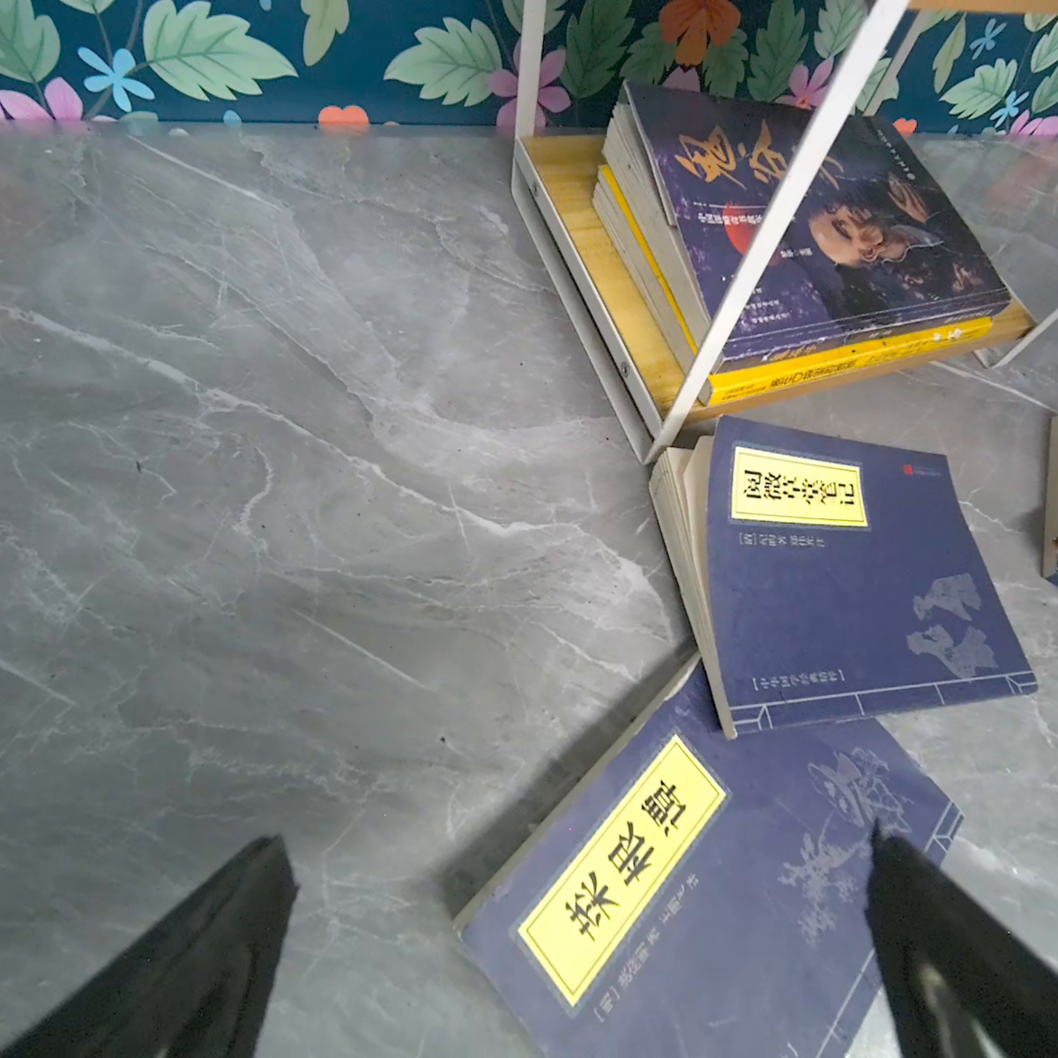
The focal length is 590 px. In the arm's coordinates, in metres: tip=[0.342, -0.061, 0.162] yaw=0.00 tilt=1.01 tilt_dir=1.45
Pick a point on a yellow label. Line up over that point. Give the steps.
Yellow label: pixel (573, 931)
Going straight down, the gripper lands at: (508, 895)
Error right in the image ≈ 0.024 m
Error up in the image ≈ -0.010 m
Image right, in the arm's axes = (cos(yaw), sin(yaw)) = (cos(0.00), sin(0.00)) = (1.000, 0.000)
Image up, in the arm's axes = (-sin(yaw), cos(yaw)) = (0.000, 1.000)
Move = error right × image right + error up × image up = 0.024 × (1.000, 0.000) + (-0.010) × (0.000, 1.000) = (0.024, -0.010) m
New position = tip + move = (0.342, -0.061) + (0.024, -0.010) = (0.366, -0.071) m
Length of the move = √(0.024² + (-0.010)²) = 0.026 m
Lined up to begin with (within 0.02 m)? 0.026 ≥ 0.02, so no
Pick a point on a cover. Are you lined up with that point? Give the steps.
Cover: pixel (860, 622)
Going straight down, the gripper lands at: (508, 895)
Error right in the image ≈ 0.162 m
Error up in the image ≈ 0.104 m
Image right, in the arm's axes = (cos(yaw), sin(yaw)) = (cos(0.00), sin(0.00)) = (1.000, 0.000)
Image up, in the arm's axes = (-sin(yaw), cos(yaw)) = (0.000, 1.000)
Move = error right × image right + error up × image up = 0.162 × (1.000, 0.000) + 0.104 × (0.000, 1.000) = (0.162, 0.104) m
New position = tip + move = (0.342, -0.061) + (0.162, 0.104) = (0.504, 0.043) m
Length of the move = √(0.162² + 0.104²) = 0.193 m
Lined up (within 0.02 m)? 0.193 ≥ 0.02, so no
